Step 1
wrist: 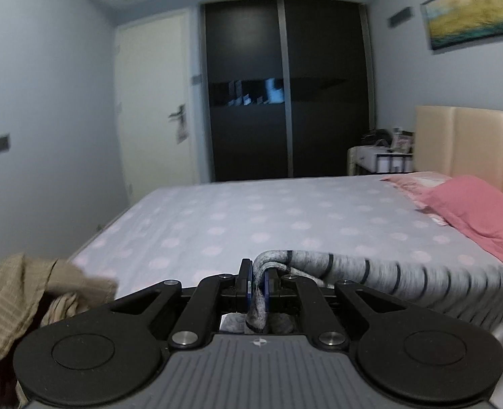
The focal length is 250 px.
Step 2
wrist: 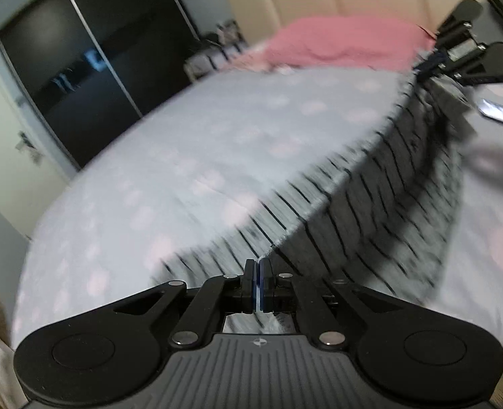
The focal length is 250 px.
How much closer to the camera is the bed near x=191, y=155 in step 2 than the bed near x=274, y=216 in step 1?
14.2 inches
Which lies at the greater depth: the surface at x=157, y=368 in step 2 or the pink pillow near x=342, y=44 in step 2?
The pink pillow near x=342, y=44 in step 2
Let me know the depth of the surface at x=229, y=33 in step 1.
~78.8 inches
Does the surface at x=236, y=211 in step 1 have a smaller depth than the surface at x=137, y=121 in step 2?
Yes
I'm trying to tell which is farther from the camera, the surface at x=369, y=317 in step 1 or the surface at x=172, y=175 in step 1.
The surface at x=172, y=175 in step 1
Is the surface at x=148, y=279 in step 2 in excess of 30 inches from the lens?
No
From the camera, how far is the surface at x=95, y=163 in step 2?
~50.0 inches
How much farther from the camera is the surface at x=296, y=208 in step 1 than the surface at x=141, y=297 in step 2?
40.8 inches
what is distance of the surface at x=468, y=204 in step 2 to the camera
~9.8 inches
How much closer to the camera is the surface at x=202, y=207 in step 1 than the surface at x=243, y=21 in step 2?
7.4 inches
